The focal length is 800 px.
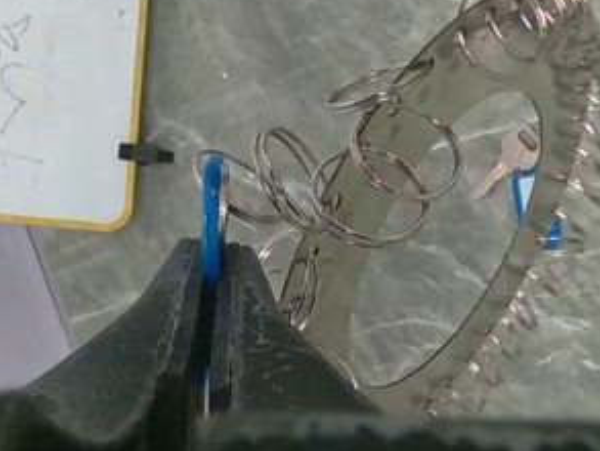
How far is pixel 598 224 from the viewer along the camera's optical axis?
423mm

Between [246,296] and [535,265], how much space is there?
357 mm

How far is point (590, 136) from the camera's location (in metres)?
0.42

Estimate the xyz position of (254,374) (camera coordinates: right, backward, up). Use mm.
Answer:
(-5, -88, -16)

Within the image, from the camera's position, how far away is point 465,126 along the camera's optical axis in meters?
0.47

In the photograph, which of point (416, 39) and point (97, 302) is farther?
point (97, 302)

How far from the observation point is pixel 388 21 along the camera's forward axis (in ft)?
1.63

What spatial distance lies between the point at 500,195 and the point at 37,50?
0.37 metres

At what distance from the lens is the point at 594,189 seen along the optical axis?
0.42m

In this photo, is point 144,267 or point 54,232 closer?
point 144,267

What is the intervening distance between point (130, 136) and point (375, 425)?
59.7cm

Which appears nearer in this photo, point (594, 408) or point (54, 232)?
point (594, 408)

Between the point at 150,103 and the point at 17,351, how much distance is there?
256 millimetres

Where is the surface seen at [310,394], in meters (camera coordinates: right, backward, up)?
(0.001, -0.083, -0.017)

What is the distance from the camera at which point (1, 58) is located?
24.16 inches

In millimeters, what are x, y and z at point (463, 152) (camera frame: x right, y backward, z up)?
(94, -468, 42)

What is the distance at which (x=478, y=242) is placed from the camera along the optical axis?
1.526 feet

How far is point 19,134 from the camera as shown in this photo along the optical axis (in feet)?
2.03

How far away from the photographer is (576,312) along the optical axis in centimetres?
43.2

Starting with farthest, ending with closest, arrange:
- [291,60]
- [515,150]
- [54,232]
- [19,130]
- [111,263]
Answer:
[54,232], [111,263], [19,130], [291,60], [515,150]

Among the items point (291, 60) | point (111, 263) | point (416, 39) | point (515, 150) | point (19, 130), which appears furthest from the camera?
point (111, 263)

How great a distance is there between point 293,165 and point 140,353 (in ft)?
1.50

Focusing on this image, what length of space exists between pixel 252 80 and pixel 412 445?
54.7 centimetres
